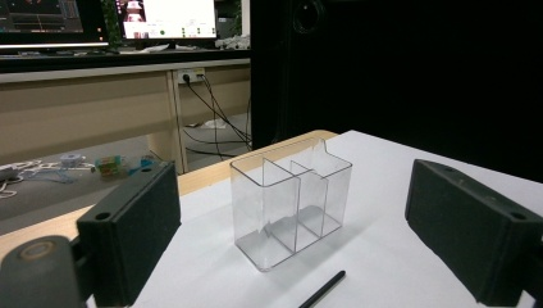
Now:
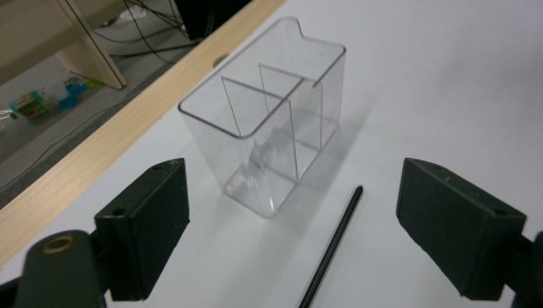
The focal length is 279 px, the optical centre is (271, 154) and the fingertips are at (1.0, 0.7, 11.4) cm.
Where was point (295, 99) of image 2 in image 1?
[304, 180]
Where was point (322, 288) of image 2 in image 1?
out of view
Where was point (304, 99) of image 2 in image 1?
[312, 186]
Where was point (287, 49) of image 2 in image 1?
[314, 157]
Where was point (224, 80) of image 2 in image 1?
[264, 159]
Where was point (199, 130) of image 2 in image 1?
[237, 181]
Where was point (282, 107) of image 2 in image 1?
[293, 179]
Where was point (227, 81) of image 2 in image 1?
[266, 160]
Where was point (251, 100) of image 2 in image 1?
[277, 175]
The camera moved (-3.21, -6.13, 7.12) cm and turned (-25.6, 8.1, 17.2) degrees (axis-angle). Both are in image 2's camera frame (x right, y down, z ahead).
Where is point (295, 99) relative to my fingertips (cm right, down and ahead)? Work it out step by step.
Match in image 1: (304, 180)
Lens distortion: small
Without the rotation = (304, 180) rotated by (25.6, -8.1, -17.2) degrees = (252, 47)
Shift in y = 47 − 99 = -52 px
Pixels from centre = 47 − 154 = -107 px
Depth = (focal length × move down − pixels from centre × move ahead) ÷ shift = (279 × (-6.13) − (-107) × 7.12) ÷ (-52) = (-1710.27 − (-761.84)) ÷ (-52) = -948.43 ÷ (-52) = 18.2 cm
Right of the camera = (x − centre x) × depth ÷ focal length = (295 − 271) × 18.2 ÷ 279 = 1.6 cm
Down from the camera = (y − centre y) × depth ÷ focal length = (99 − 154) × 18.2 ÷ 279 = -3.6 cm
From the fingertips = (right, down, depth) − fingertips = (1.6, -3.6, 18.2) − (1.0, 0.7, 11.4) = (0.6, -4.3, 6.8) cm
Would the fingertips close on that exact spot? no
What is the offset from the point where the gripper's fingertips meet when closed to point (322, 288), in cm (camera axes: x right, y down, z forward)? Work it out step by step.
Match in image 1: out of view, so can't triangulate
Depth by eye ≈ 19.3 cm
Right of the camera = (x − centre x) × depth ÷ focal length = (322 − 271) × 19.3 ÷ 279 = 3.5 cm
Down from the camera = (y − centre y) × depth ÷ focal length = (288 − 154) × 19.3 ÷ 279 = 9.3 cm
From the fingertips = (right, down, depth) − fingertips = (3.5, 9.3, 19.3) − (1.0, 0.7, 11.4) = (2.5, 8.6, 7.9) cm
Would the fingertips close on that exact spot? no
